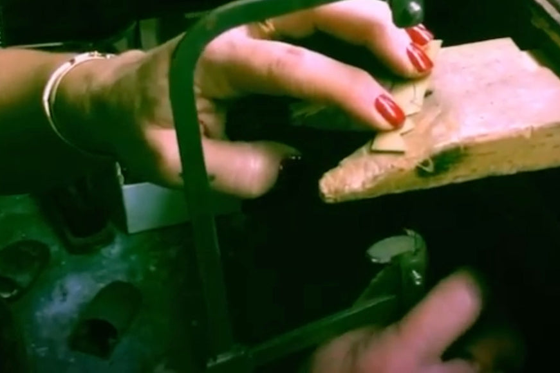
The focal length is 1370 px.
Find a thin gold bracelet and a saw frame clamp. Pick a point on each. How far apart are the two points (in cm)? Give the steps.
Thin gold bracelet: pixel (55, 90), depth ≈ 72.3 cm
Saw frame clamp: pixel (193, 162), depth ≈ 55.5 cm
Offset in the image plane ≈ 8.5 cm
Depth offset = 72.3 − 55.5 = 16.8 cm
Distance = √(offset in the image plane² + depth offset²) = √(8.5² + 16.8²) = 18.8 cm
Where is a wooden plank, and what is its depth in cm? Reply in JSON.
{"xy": [475, 126], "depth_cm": 56.6}
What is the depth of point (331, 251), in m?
0.80
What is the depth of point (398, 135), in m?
0.57
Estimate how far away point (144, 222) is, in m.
0.96
